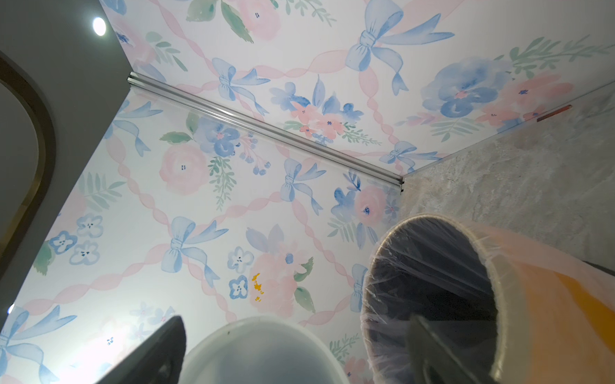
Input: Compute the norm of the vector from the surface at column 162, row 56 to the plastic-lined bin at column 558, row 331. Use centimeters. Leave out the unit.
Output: 85.6
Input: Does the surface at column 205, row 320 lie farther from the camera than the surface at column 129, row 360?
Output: yes
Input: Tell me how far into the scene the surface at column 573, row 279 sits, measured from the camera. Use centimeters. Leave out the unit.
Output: 22.5
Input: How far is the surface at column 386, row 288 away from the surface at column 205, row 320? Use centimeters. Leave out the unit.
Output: 49.2
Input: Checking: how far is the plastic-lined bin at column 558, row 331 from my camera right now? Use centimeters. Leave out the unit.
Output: 20.2
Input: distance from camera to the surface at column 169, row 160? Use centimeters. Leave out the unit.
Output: 67.9
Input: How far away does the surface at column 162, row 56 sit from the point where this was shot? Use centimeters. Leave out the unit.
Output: 61.5
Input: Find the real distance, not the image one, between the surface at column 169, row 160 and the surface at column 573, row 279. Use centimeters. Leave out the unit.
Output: 81.8
